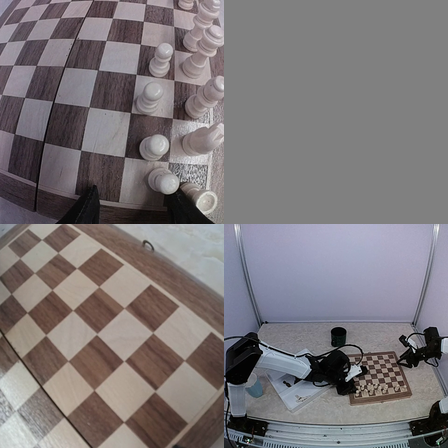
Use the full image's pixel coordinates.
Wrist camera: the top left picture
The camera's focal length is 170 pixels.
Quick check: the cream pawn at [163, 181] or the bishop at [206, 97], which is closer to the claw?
That would be the cream pawn.
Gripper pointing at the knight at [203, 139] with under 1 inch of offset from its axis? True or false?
False
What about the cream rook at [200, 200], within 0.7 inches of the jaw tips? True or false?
False
